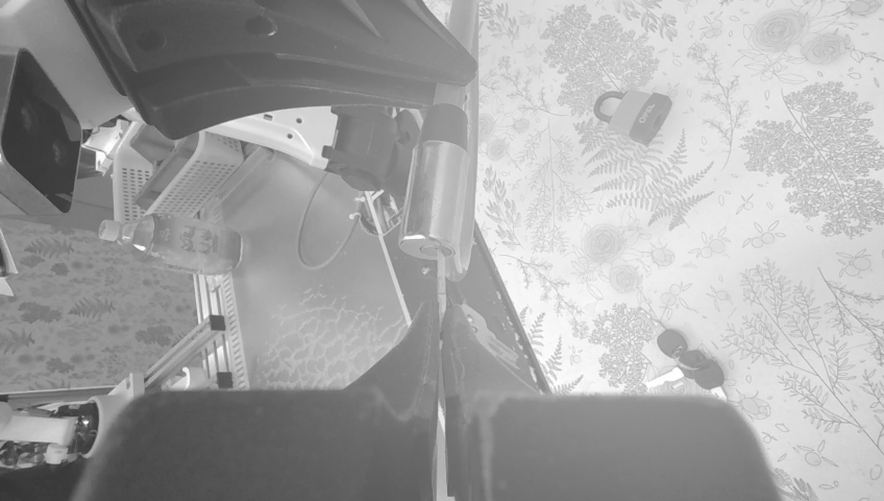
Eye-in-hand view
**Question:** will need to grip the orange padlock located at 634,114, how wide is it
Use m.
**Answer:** I'd put it at 0.044 m.

